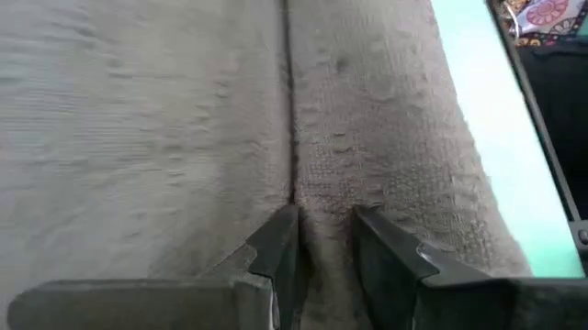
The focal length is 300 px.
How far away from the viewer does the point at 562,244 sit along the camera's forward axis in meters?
0.176

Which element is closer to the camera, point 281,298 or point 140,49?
point 281,298

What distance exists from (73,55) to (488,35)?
26.5cm

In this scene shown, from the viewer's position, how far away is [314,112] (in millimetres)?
132

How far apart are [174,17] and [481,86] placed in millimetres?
194

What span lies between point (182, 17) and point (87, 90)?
0.054 meters

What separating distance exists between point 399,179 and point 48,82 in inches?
5.31

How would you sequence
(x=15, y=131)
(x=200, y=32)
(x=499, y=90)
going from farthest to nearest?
1. (x=499, y=90)
2. (x=200, y=32)
3. (x=15, y=131)

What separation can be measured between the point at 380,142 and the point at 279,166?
0.043 meters

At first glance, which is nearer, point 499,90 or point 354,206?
point 354,206

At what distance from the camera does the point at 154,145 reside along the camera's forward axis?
115 mm

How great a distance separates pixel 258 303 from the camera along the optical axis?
0.046 m

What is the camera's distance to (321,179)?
0.393 ft

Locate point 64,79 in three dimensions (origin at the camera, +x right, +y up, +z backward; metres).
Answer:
(-0.088, 0.034, -0.111)

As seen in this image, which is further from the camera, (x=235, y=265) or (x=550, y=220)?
(x=550, y=220)

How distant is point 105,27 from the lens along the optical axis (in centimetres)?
12.3

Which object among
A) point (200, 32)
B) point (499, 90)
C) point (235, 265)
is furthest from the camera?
point (499, 90)

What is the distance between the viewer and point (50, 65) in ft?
0.365

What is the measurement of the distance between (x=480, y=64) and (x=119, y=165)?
23.2 centimetres

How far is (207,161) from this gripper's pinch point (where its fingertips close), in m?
0.052

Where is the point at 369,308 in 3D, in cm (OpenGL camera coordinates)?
(2.1, -4.1, -8.7)

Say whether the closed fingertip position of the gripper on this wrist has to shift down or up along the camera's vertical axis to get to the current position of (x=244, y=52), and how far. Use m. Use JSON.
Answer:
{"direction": "up", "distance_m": 0.074}

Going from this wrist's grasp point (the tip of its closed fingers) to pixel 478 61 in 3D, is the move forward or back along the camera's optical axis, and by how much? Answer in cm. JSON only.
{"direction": "forward", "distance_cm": 9.9}

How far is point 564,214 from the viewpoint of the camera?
7.34 inches

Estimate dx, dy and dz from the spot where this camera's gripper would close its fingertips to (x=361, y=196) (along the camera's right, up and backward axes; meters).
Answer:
(0.014, 0.008, -0.002)

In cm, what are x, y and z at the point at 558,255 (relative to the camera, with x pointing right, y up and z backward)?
(15.2, -5.1, -17.1)

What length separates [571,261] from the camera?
17.2 cm
